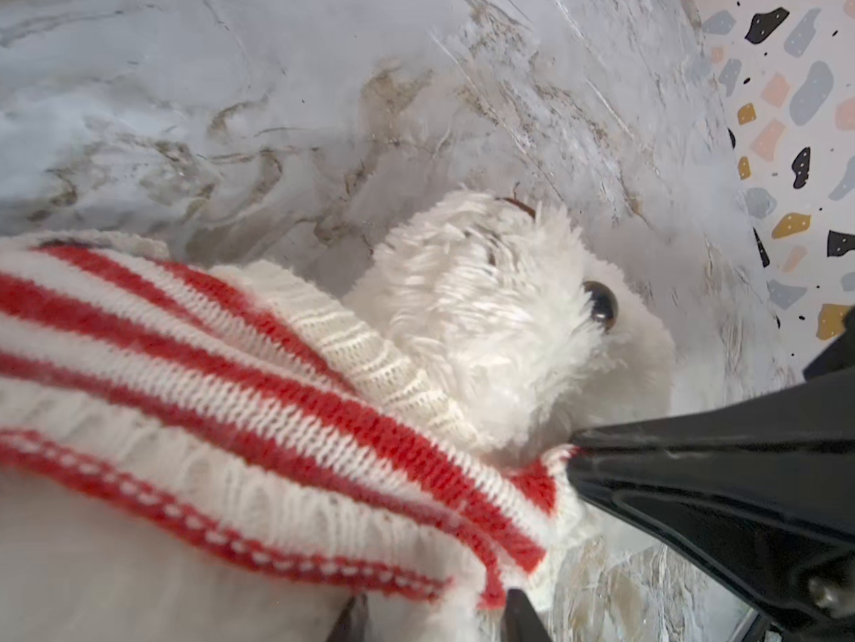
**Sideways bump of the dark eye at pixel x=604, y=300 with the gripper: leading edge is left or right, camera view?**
right

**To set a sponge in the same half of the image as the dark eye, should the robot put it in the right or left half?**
right

